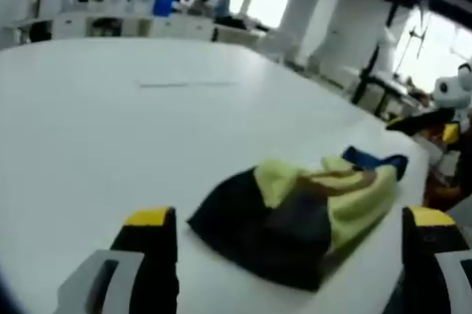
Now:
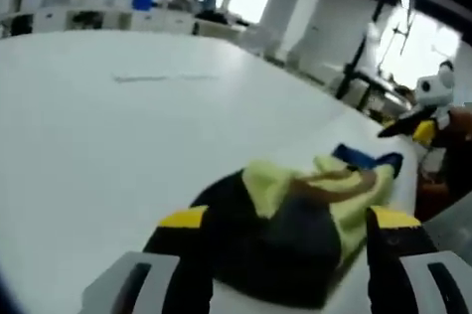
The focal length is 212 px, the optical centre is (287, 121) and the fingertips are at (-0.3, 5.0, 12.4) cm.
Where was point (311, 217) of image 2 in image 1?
[310, 208]
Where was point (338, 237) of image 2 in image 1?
[329, 226]
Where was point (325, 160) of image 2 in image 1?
[332, 160]
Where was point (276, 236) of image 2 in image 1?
[278, 222]
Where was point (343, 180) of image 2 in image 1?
[345, 178]
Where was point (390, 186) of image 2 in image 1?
[392, 185]
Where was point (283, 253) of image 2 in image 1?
[283, 237]
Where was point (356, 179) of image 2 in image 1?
[357, 177]
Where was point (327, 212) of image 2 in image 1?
[325, 204]
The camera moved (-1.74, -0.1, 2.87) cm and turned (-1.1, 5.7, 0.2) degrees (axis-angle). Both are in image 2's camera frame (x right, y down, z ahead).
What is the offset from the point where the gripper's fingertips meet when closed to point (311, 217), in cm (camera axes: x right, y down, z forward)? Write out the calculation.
Same point in image 1: (310, 208)
Lens distortion: small
Corrected for the turn = (310, 208) rotated by (1.1, -5.7, -0.2) degrees = (289, 203)
Shift in x = 289 - 311 = -22 px
Pixels from centre = 289 - 287 = 2 px
Depth = (focal length × move right - pixels from centre × move ahead) / shift = (212 × (-1.74) - 2 × 2.87) / (-22) = (-368.88 - 5.74) / (-22) = -374.62 / (-22) = 17.0 cm
Right of the camera ≈ 2.1 cm
Down from the camera ≈ 8.4 cm
Offset = (right, down, depth) - fingertips = (2.1, 8.4, 17.0) - (-0.3, 5.0, 12.4) = (2.4, 3.4, 4.6) cm
Is that point where the fingertips would close? no
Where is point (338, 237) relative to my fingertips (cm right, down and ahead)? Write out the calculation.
Same point in image 1: (329, 226)
Lens distortion: large, but it mostly cancels out here
Corrected for the turn = (329, 226) rotated by (1.1, -5.7, -0.2) degrees = (308, 219)
Shift in x = 308 - 338 = -30 px
Pixels from centre = 308 - 287 = 21 px
Depth = (focal length × move right - pixels from centre × move ahead) / shift = (212 × (-1.74) - 21 × 2.87) / (-30) = (-368.88 - 60.27) / (-30) = -429.15 / (-30) = 14.3 cm
Right of the camera ≈ 3.9 cm
Down from the camera ≈ 9.1 cm
Offset = (right, down, depth) - fingertips = (3.9, 9.1, 14.3) - (-0.3, 5.0, 12.4) = (4.2, 4.1, 1.9) cm
Is that point where the fingertips would close? no
